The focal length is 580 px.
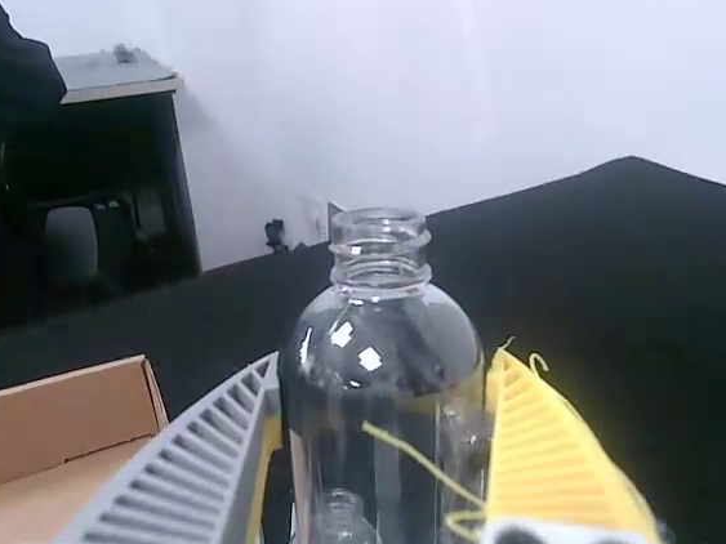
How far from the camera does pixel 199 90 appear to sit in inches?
55.92

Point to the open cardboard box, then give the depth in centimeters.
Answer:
(43, 431), 29.9 centimeters

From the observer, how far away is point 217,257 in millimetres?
1568

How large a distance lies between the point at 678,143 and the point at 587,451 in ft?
2.229

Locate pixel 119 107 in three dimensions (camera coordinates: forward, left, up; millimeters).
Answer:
(1287, 533, 360)

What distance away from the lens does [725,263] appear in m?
0.542

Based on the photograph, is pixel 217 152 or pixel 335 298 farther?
pixel 217 152

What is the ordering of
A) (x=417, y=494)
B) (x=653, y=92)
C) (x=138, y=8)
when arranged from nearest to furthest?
(x=417, y=494)
(x=653, y=92)
(x=138, y=8)

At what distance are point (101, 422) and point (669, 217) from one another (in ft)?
1.963

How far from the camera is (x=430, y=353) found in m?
0.113

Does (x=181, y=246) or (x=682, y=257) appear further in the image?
(x=181, y=246)

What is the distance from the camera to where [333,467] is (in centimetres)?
11.6

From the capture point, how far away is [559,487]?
8.9cm

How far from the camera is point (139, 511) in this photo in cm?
8.5

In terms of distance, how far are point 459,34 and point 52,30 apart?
1024mm

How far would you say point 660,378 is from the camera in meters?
0.396

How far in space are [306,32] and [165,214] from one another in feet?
1.873

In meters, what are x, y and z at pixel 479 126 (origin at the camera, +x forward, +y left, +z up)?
(0.883, -0.175, 0.219)
